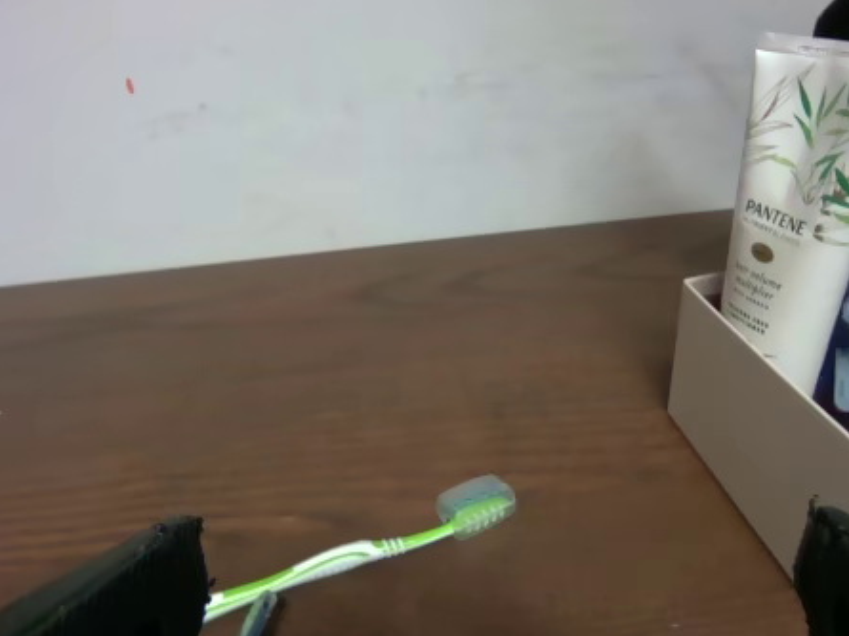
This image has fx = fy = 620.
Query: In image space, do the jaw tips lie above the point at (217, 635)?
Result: Yes.
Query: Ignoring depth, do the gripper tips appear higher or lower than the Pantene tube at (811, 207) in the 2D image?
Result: In the 2D image, the gripper tips appear lower than the Pantene tube at (811, 207).
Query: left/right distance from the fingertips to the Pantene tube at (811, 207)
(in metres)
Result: That's 0.14 m to the right.
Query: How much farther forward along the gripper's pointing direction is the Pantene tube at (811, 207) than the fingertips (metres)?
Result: Estimated 0.18 m.
